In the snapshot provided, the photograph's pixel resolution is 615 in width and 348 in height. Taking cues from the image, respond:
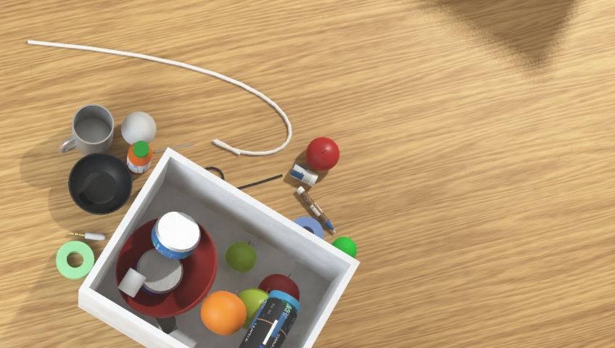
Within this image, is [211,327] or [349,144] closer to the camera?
[211,327]

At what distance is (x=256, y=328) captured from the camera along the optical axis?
2.829 meters

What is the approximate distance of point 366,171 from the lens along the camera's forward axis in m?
3.122

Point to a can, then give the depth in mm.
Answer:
(159, 272), 2901 mm

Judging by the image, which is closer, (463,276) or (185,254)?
(185,254)

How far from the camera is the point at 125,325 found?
9.409ft

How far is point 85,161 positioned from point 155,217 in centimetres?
17.1

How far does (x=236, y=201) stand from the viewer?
2885 millimetres

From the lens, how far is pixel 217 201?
9.730 feet

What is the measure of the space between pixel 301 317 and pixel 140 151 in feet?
1.451

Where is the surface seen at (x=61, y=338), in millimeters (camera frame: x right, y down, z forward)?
(-457, 305, 2968)

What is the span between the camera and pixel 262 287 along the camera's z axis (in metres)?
2.979

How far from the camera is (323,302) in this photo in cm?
296.5

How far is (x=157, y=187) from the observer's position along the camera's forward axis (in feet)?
9.826

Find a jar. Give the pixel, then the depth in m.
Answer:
(272, 322), 2.831 m

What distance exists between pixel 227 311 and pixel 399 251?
426 millimetres

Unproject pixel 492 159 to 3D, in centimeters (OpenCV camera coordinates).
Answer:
(36.5, -2.9, 316.4)

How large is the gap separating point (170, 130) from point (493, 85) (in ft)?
2.147

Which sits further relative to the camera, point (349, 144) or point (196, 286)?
point (349, 144)
